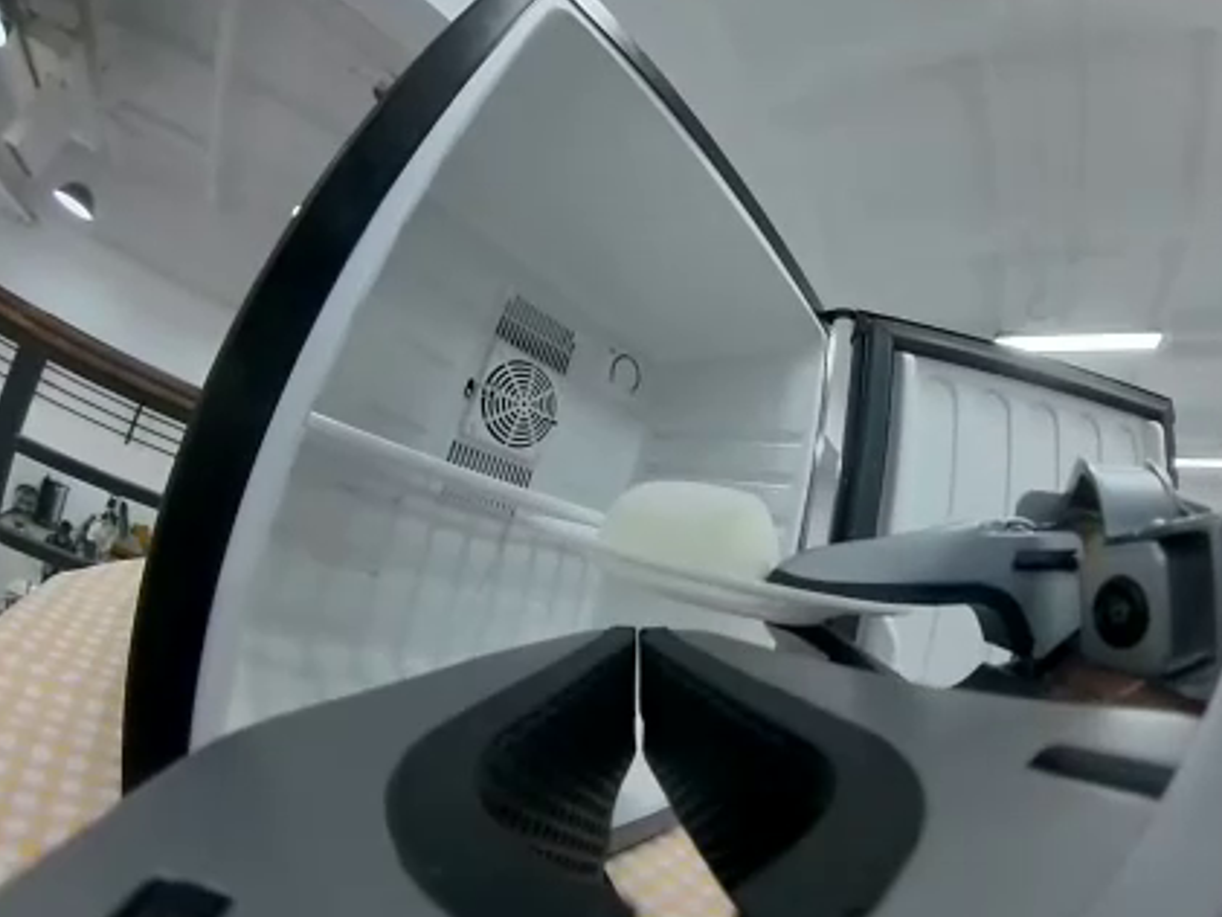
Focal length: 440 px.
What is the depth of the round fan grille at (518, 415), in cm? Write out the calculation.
Real span ≈ 8.2 cm
Edges: (518, 361), (518, 448)
Span in the image = 448 - 361 = 87 px
Distance from the camera = focal length × real span / span in the image = 440 × 8.2 / 87 = 41.5 cm
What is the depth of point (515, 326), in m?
0.401
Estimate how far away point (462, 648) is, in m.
0.361
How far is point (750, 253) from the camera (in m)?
0.333
